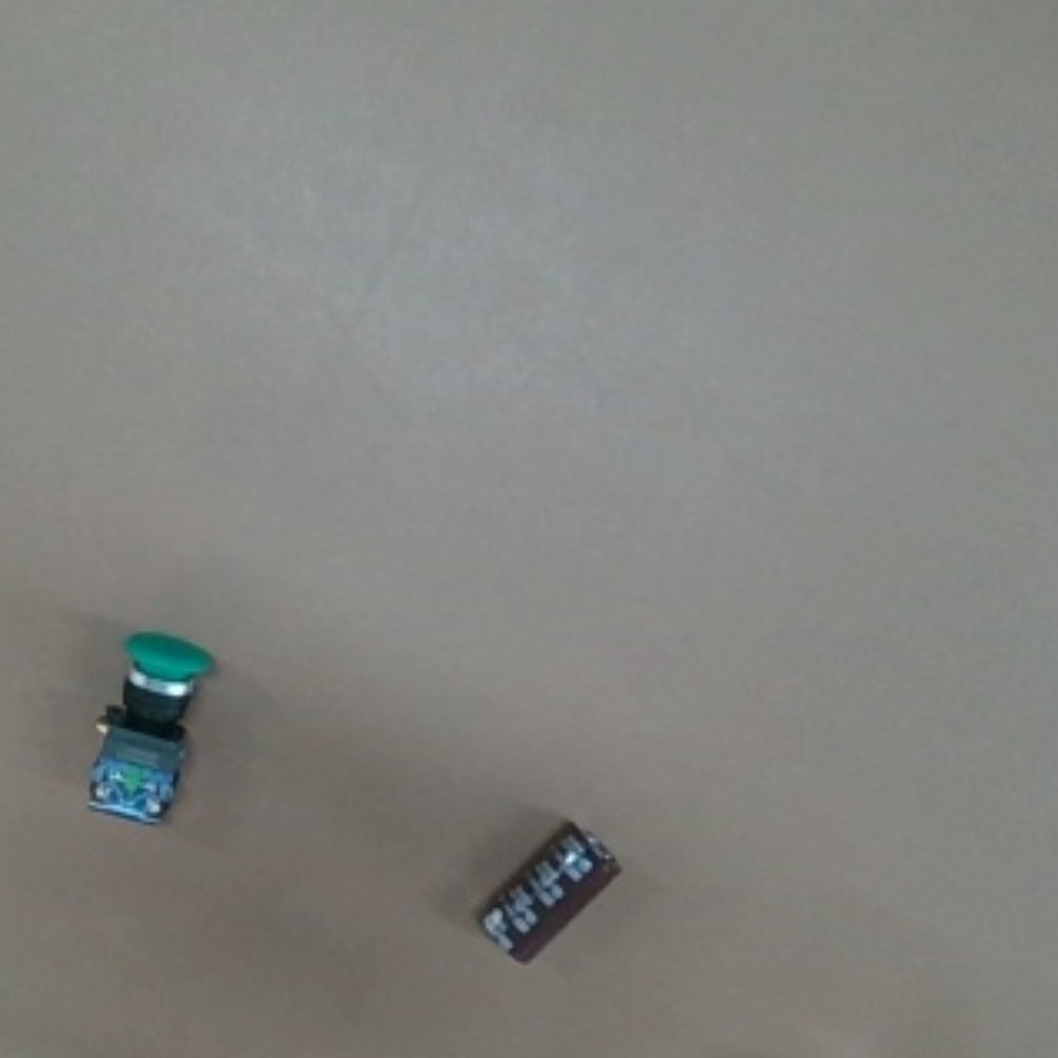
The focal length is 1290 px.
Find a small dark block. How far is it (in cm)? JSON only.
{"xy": [557, 883], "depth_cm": 56.1}
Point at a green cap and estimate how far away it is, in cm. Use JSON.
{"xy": [158, 653], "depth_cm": 55.1}
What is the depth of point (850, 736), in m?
0.573
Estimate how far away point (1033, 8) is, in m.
0.520
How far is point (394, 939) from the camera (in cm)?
59.7
